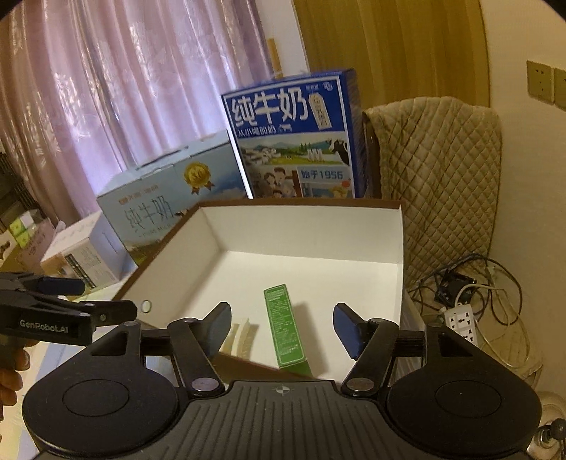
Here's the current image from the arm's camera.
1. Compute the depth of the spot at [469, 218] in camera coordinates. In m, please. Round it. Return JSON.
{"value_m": 0.60}
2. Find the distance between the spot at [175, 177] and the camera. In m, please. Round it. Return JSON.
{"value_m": 0.42}
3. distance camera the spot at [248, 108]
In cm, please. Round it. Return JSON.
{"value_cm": 41}
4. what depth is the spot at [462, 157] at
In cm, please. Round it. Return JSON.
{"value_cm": 51}
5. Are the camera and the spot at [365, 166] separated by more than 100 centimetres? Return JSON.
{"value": false}
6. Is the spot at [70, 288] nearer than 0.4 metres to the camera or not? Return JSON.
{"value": true}
